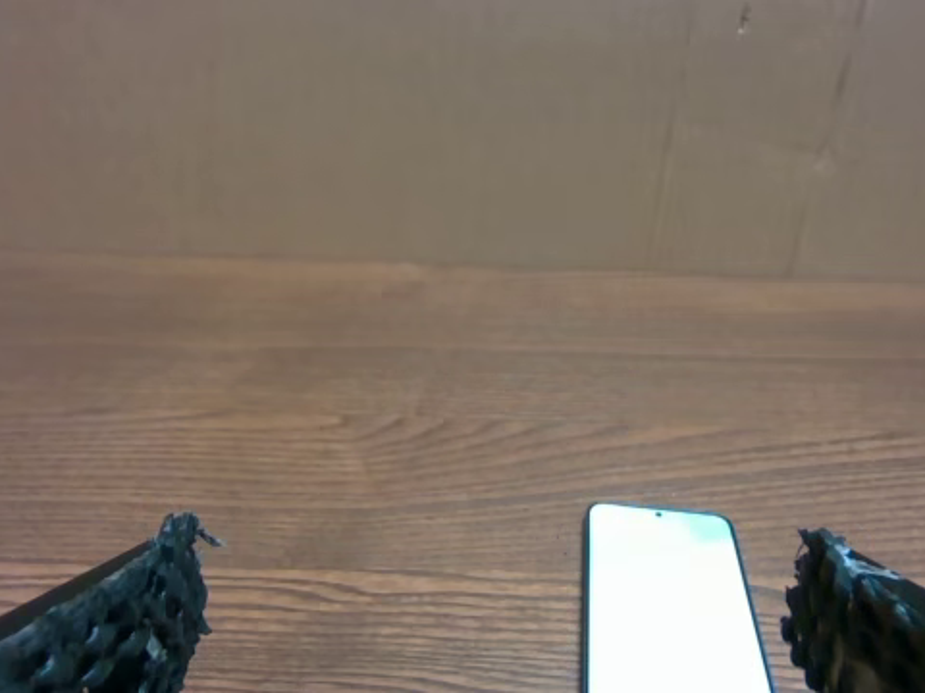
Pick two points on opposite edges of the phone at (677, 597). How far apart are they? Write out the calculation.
True size ≈ 7.6 cm
Opposite edges: (584, 597), (748, 597)
Size in the image = 748 - 584 = 164 px
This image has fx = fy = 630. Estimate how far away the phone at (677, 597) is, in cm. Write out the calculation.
Depth = focal length * true size / size in the image = 630 * 7.6 / 164 = 29.2 cm
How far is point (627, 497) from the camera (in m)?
0.349
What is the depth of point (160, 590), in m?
0.084
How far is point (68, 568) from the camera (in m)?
0.290
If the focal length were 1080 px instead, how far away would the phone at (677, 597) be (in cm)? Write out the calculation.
Depth = focal length * true size / size in the image = 1080 * 7.6 / 164 = 50.0 cm
